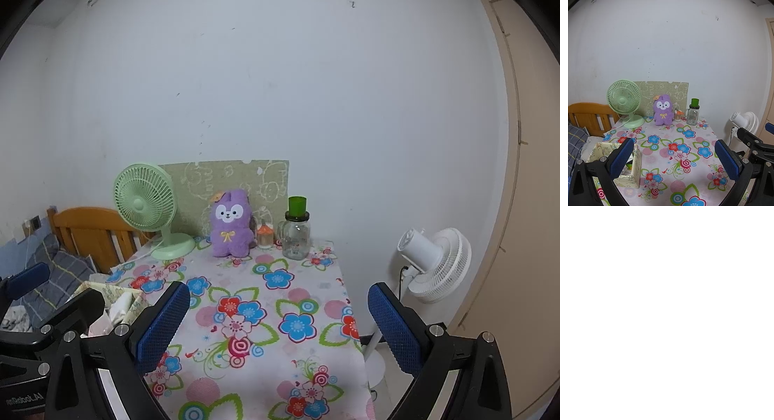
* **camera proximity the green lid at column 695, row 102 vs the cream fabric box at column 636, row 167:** cream fabric box
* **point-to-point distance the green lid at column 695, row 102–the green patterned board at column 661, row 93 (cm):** 27.1
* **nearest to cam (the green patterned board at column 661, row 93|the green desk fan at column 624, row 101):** green desk fan
